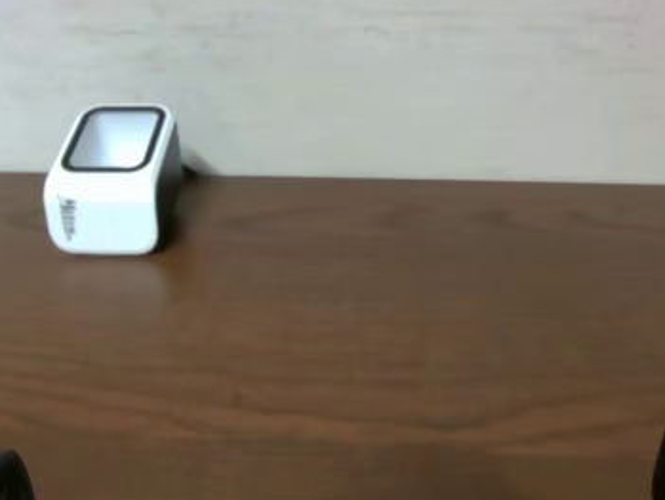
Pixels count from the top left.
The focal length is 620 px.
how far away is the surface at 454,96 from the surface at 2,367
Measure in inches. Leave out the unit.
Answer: 16.7
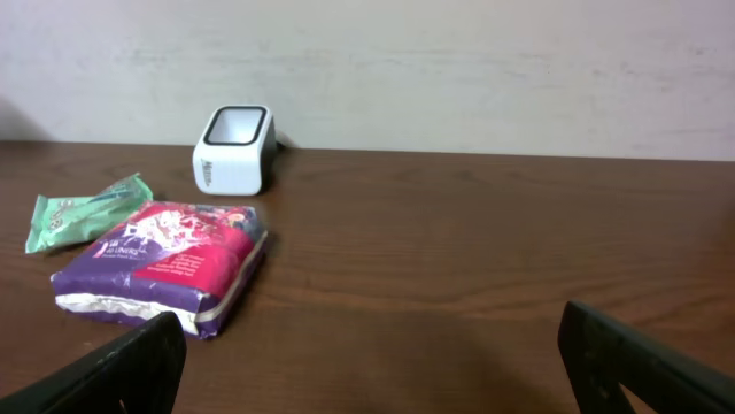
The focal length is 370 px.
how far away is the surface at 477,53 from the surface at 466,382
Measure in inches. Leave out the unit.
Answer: 17.2
